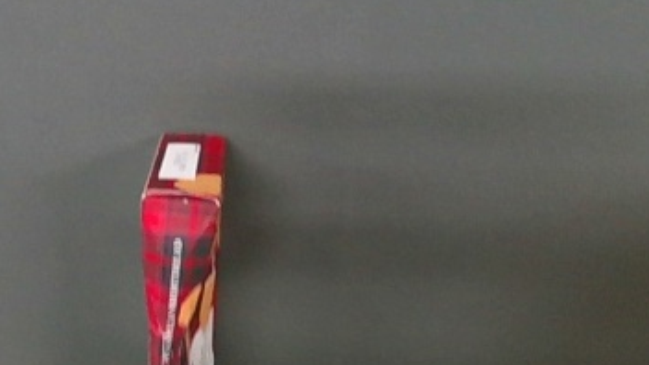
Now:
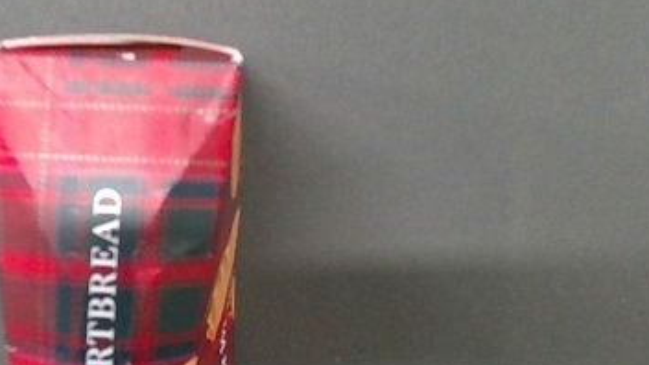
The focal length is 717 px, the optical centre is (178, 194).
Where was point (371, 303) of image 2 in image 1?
[281, 244]
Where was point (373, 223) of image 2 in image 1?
[283, 210]
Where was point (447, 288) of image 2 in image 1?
[315, 239]
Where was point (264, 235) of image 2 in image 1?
[233, 213]
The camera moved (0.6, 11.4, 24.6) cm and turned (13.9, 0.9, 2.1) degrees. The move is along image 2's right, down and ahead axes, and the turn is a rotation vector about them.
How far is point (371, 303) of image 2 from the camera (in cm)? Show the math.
Match in image 1: (281, 244)
Lens distortion: small
Without the rotation = (281, 244) rotated by (-13.9, -0.9, -2.1) degrees = (279, 421)
Disparity in y = 421 − 303 = 118 px
Pixels from centre = 421 − 194 = 227 px
Depth = (focal length × move down − pixels from centre × move ahead) / disparity = (717 × 11.4 − 227 × 24.6) / 118 = (8173.8 − 5584.2) / 118 = 2589.6 / 118 = 21.9 cm
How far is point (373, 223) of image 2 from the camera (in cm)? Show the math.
Match in image 1: (283, 210)
Lens distortion: small
Without the rotation = (283, 210) rotated by (-13.9, -0.9, -2.1) degrees = (279, 384)
Disparity in y = 384 − 223 = 161 px
Pixels from centre = 384 − 194 = 190 px
Depth = (focal length × move down − pixels from centre × move ahead) / disparity = (717 × 11.4 − 190 × 24.6) / 161 = (8173.8 − 4674) / 161 = 3499.8 / 161 = 21.7 cm
